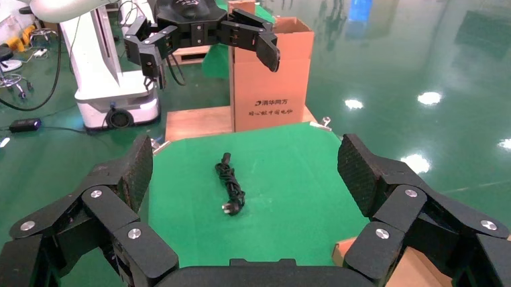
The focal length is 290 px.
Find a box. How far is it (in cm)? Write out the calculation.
Position in the image: (267, 92)
Edge pixels: (230, 74), (308, 74)
Apparent size = 308 - 230 = 78 px
True size ≈ 41.7 cm
Distance = focal length · true size / apparent size = 290 · 41.7 / 78 = 155.0 cm
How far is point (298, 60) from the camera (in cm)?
149.4
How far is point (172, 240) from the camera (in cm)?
64.1
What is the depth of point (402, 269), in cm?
56.2
